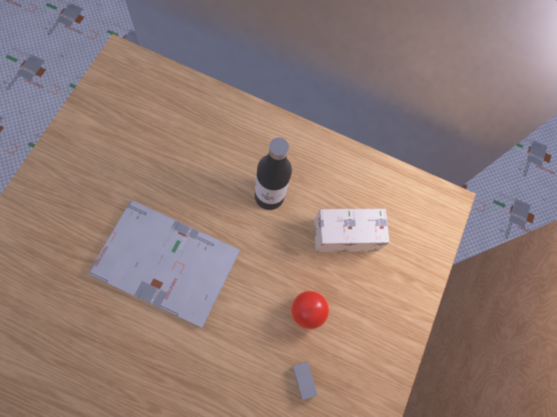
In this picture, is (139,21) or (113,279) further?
(139,21)

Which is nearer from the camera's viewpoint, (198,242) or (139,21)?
(198,242)

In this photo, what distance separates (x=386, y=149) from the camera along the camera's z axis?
1.12 meters

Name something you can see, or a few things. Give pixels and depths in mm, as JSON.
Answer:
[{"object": "box", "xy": [351, 230], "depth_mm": 850}, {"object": "block", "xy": [304, 380], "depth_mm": 819}, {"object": "bottle", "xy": [273, 176], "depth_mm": 776}, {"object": "book", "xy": [165, 263], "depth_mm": 868}]

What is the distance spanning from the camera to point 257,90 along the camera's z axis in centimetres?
113.4

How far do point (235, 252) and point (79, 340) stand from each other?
12.28 inches

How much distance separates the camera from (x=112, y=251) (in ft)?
2.84

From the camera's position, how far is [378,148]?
3.724 ft

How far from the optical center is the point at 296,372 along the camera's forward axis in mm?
822

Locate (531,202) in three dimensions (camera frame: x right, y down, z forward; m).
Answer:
(1.083, -0.025, 2.017)

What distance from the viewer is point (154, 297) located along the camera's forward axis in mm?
848

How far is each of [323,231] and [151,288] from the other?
1.074ft

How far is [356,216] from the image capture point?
859 millimetres

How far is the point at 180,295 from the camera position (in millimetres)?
853

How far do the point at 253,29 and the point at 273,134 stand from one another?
0.688 feet

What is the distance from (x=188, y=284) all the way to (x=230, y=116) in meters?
0.36

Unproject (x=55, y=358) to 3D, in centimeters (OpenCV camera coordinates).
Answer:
(-38.5, 26.0, 81.4)
